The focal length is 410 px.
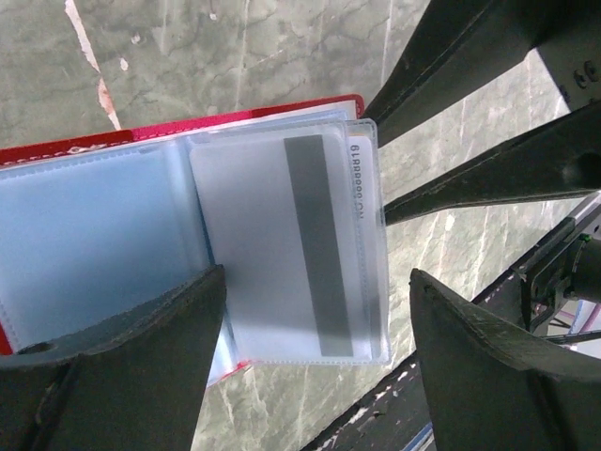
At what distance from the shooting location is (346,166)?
127 mm

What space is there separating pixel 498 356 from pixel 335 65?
0.484 ft

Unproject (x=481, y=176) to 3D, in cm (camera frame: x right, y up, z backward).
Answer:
(4.7, 1.3, -10.2)

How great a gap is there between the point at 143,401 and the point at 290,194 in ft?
0.24

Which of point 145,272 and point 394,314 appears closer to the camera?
point 145,272

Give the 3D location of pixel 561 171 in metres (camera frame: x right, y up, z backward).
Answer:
(0.058, 0.012, -0.085)

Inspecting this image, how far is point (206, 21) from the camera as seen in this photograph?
14.4 centimetres

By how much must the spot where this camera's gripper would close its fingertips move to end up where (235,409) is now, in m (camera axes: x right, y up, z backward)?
(-0.035, -0.063, -0.033)

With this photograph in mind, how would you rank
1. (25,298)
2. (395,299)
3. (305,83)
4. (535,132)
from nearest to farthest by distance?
(535,132)
(25,298)
(305,83)
(395,299)

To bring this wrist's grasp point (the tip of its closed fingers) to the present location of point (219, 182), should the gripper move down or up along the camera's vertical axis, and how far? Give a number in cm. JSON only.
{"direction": "up", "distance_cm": 3.3}

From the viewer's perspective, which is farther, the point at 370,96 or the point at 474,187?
the point at 370,96

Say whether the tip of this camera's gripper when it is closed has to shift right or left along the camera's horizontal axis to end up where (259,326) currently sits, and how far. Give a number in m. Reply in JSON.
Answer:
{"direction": "left", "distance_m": 0.022}

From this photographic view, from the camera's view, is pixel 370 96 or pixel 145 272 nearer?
pixel 145 272

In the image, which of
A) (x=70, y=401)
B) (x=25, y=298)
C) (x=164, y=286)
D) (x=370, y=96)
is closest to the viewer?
(x=70, y=401)

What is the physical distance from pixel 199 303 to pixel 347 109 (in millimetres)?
114

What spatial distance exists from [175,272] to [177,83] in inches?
2.57

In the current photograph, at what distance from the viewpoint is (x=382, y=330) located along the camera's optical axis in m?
0.15

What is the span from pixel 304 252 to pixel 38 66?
9.5cm

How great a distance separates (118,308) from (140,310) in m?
0.04

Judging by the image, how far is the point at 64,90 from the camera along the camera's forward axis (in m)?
0.12

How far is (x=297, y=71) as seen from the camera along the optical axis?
0.17 m

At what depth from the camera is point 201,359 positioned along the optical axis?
0.407ft

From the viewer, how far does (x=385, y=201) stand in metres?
0.22

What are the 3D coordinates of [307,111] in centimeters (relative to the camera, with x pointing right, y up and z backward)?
(0.3, 4.7, -16.9)

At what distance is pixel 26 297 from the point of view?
12.1cm

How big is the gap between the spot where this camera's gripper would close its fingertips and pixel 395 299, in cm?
10.5

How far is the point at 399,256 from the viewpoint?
23.2 centimetres
